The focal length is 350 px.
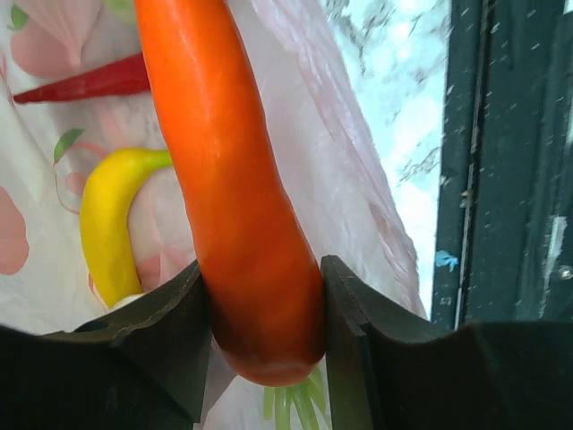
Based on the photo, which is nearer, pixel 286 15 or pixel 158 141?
pixel 286 15

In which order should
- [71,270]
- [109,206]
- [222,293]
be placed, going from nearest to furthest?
[222,293] → [109,206] → [71,270]

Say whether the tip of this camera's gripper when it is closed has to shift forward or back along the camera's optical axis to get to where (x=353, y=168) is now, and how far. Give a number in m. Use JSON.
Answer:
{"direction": "forward", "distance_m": 0.133}

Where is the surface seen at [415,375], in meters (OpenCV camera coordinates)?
(0.019, 0.023, 0.051)

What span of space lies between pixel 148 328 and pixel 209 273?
0.042 metres

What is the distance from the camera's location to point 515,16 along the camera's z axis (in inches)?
9.65

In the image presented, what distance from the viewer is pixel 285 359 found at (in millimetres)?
123

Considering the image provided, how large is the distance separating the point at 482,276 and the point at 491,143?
112 mm

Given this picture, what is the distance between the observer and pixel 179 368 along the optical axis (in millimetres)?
85

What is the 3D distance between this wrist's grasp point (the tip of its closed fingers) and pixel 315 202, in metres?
0.149

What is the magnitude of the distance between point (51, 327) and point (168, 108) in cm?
34.8

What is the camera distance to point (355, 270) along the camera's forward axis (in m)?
0.307

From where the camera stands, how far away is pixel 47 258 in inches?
12.83

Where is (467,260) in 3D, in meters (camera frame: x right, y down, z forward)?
(0.154, 0.035, 0.300)

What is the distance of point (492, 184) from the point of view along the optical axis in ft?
0.912

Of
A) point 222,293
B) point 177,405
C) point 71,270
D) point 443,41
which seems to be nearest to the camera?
point 177,405

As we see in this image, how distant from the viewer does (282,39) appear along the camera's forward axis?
0.843ft

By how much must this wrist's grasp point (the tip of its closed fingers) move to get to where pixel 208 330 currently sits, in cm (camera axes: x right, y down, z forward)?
(-2.1, 1.8, -3.2)

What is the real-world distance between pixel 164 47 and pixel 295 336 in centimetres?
9.9

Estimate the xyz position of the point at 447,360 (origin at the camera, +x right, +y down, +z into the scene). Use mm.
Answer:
(20, 18, 44)

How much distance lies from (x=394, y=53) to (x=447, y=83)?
0.047m

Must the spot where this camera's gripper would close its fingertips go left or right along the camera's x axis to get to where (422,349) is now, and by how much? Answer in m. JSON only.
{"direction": "right", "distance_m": 0.024}

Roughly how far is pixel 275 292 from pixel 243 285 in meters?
0.011

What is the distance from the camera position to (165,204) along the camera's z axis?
29.9 centimetres

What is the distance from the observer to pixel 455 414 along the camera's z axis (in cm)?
4.4

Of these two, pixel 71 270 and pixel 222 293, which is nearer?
pixel 222 293

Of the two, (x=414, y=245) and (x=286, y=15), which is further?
(x=414, y=245)
